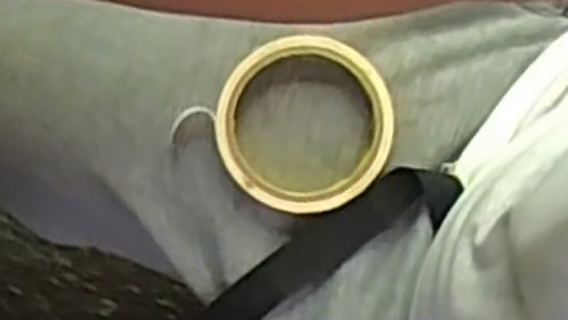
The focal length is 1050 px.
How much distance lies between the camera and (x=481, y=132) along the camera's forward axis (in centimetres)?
57.8

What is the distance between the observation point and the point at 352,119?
0.584 metres

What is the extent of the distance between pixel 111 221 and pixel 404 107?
0.187 m

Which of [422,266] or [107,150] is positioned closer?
[422,266]

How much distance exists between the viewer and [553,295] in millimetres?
396

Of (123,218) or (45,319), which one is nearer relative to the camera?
(123,218)

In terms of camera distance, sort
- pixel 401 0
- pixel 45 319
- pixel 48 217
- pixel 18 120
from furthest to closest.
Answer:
pixel 45 319, pixel 48 217, pixel 18 120, pixel 401 0

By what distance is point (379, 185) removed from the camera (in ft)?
1.863

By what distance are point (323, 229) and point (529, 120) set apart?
0.121 metres

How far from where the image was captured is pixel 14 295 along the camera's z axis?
0.883 meters

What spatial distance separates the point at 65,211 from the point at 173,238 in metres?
0.083

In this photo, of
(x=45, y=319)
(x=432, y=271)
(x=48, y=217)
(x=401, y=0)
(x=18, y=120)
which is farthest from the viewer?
(x=45, y=319)

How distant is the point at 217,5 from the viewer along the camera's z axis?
0.957ft

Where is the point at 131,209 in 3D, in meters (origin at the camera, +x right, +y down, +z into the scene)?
(-0.089, 0.029, 0.609)

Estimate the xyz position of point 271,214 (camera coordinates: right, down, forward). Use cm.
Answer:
(-0.7, 3.0, 57.9)

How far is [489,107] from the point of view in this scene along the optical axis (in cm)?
58.4

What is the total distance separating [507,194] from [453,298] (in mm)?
54

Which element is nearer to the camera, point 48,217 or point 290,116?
point 290,116

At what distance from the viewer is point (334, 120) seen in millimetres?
585

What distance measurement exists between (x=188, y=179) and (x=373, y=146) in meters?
0.103

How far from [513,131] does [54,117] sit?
24.9 cm

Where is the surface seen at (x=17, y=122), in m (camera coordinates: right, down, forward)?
(-0.150, -0.021, 0.585)

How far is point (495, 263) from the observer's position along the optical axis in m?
0.468
